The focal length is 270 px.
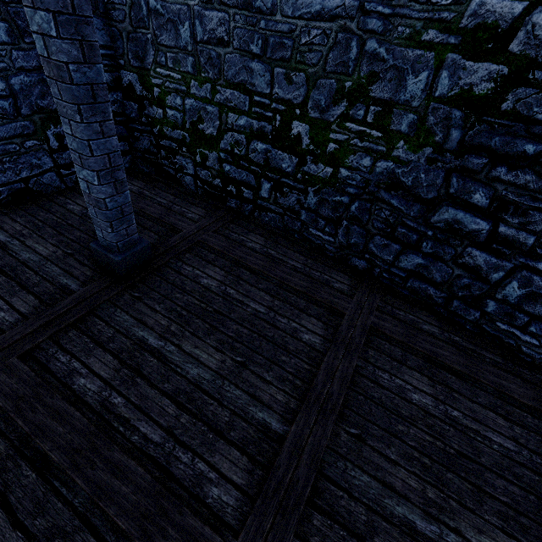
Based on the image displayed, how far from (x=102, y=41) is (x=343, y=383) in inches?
258

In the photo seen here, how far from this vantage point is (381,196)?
3.96 meters

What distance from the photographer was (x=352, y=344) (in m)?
3.42

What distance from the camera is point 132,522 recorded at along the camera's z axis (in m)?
1.95

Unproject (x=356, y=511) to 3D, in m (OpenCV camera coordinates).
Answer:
(0.69, 1.96, 2.21)

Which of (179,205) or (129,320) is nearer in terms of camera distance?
(129,320)

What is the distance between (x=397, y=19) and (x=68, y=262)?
16.5ft

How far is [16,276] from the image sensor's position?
3.47 meters

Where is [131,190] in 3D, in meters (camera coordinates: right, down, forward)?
(-2.84, -1.65, 5.53)

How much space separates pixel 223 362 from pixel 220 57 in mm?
4410

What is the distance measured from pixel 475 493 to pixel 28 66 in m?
7.63

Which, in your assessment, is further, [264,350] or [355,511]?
[264,350]

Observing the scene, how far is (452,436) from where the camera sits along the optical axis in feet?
9.10

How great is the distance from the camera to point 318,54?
3.48 metres

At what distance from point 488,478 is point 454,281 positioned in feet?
7.43

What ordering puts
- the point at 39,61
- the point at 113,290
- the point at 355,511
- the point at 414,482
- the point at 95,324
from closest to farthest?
the point at 355,511 → the point at 414,482 → the point at 95,324 → the point at 113,290 → the point at 39,61

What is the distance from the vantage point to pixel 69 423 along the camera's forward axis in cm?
235

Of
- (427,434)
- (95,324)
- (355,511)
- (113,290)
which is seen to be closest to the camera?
(355,511)

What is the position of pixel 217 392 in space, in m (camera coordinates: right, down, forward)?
(-0.55, 1.24, 2.76)

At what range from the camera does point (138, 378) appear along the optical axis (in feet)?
9.04

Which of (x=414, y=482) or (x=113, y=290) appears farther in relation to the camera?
(x=113, y=290)

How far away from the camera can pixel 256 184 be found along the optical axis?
4977 millimetres

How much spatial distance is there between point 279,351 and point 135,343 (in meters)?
1.65
